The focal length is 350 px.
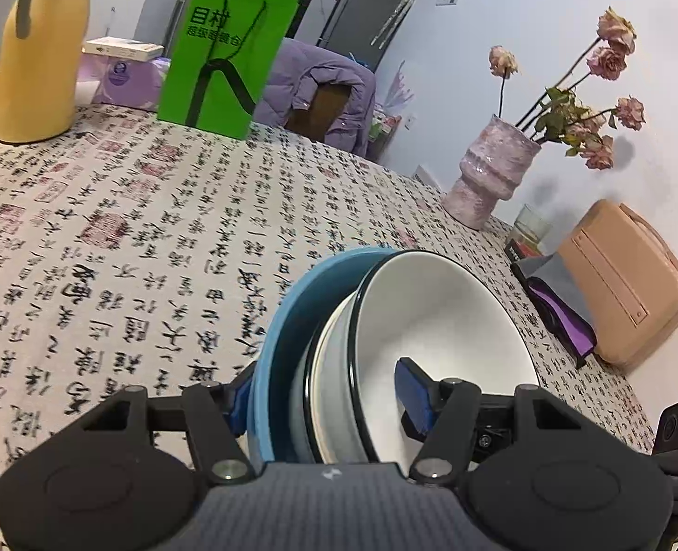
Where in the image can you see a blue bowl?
[272, 349]

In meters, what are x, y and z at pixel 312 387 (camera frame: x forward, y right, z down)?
(0.110, -0.009, 0.037)

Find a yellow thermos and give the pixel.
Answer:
[37, 60]

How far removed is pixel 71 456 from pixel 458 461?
0.081 meters

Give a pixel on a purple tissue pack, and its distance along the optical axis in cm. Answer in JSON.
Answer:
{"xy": [121, 79], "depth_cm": 47.9}

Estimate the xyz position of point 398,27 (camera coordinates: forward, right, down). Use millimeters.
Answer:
(2534, 547, -2232)

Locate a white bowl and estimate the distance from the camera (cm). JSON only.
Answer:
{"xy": [442, 317], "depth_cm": 17.5}

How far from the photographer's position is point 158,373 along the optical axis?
0.217m

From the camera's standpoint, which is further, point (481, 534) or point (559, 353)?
point (559, 353)

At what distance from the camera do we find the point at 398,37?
8.145ft

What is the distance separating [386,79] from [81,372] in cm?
288.5

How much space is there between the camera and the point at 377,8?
240.6 cm

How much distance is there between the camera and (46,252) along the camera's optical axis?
0.236m

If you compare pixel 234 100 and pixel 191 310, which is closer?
pixel 191 310

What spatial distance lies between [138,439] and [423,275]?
13.5 cm

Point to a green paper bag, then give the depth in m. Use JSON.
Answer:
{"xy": [223, 60], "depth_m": 0.487}

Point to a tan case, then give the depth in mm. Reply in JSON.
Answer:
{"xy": [624, 279], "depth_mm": 519}

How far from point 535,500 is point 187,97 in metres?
0.662

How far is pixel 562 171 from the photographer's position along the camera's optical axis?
879 mm

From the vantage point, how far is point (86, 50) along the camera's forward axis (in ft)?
1.327

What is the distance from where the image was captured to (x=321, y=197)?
532 mm

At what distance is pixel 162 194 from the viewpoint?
372 mm

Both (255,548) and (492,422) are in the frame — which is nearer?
(255,548)
